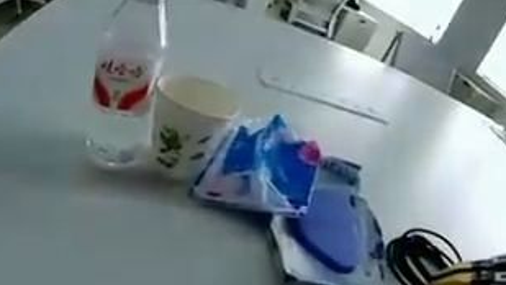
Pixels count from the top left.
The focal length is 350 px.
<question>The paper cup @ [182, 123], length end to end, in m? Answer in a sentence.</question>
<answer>From one end to the other, the paper cup @ [182, 123] is roughly 0.090 m.</answer>
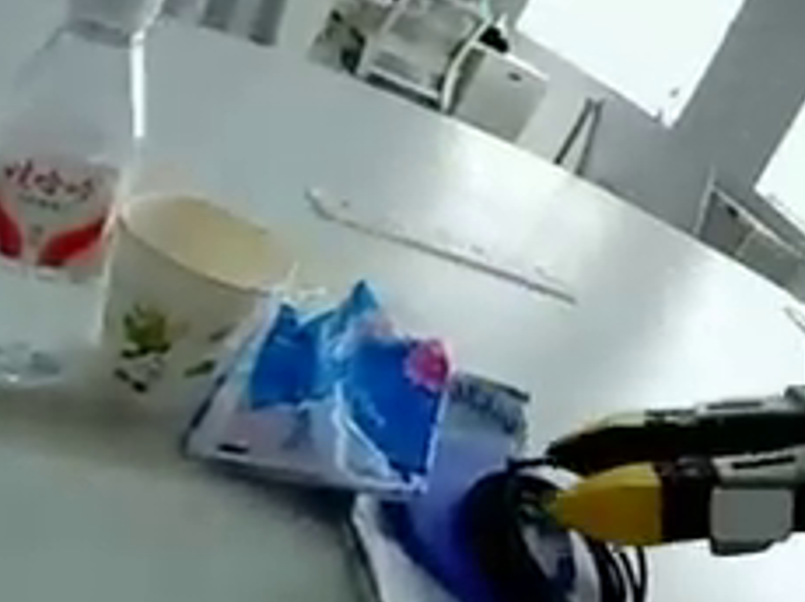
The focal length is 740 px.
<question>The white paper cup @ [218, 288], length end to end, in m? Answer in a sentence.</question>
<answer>From one end to the other, the white paper cup @ [218, 288] is roughly 0.090 m.</answer>
